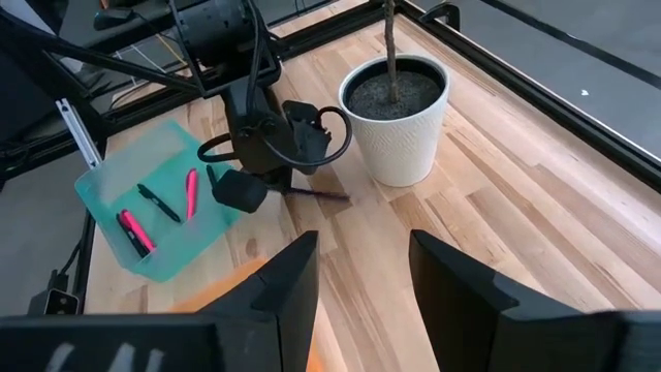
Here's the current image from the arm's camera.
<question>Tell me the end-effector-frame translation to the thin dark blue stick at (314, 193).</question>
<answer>Move the gripper 4.4 cm to the left, 13.1 cm down and 37.3 cm forward.</answer>
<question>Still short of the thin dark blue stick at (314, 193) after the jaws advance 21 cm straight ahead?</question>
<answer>yes</answer>
